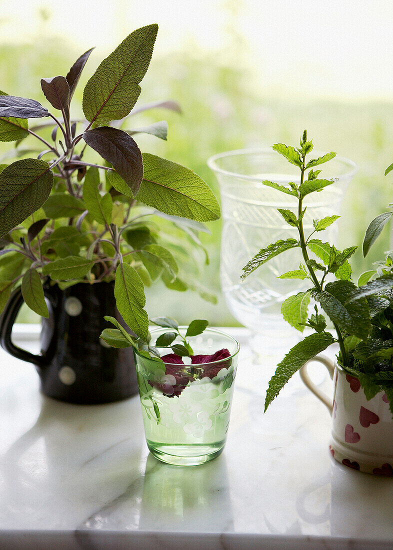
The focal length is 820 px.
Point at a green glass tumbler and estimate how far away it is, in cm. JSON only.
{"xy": [188, 397], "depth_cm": 58.5}
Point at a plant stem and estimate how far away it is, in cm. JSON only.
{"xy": [312, 270], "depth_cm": 55.6}
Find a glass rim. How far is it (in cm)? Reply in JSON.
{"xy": [266, 151], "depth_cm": 77.0}
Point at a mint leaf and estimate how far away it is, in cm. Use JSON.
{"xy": [296, 362], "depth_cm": 56.0}
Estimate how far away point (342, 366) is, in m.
0.578
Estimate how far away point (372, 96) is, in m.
0.800
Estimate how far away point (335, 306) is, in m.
0.528
